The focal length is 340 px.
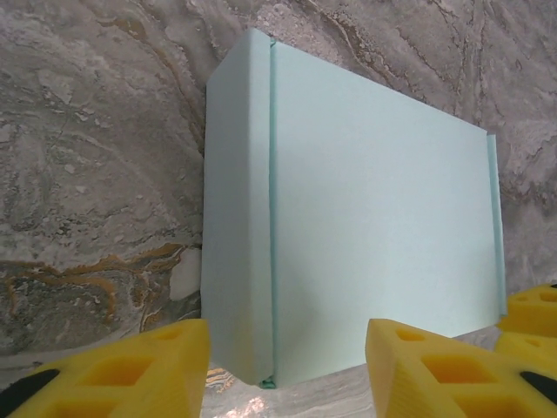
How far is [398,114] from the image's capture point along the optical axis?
0.459ft

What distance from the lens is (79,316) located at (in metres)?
0.103

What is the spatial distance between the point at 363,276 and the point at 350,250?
0.011 metres

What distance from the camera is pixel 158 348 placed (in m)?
0.072

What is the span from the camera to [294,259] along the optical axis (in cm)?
10.4

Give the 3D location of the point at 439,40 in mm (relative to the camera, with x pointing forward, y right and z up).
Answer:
(248, 115, 124)

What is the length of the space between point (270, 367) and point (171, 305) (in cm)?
4.4

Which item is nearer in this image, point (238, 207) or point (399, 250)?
point (238, 207)

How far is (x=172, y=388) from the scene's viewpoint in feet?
0.220

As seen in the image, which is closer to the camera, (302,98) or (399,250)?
(302,98)

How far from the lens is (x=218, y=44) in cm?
14.0

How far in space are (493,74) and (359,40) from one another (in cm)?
17.6

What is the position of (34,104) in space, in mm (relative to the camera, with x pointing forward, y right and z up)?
(101, -74, 31)

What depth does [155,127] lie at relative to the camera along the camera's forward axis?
0.399 ft

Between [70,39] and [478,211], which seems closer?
[70,39]

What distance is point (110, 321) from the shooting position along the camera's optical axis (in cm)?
10.8

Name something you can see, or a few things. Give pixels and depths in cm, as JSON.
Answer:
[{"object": "box", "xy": [383, 235], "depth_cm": 12.8}]

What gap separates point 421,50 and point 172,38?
0.177m
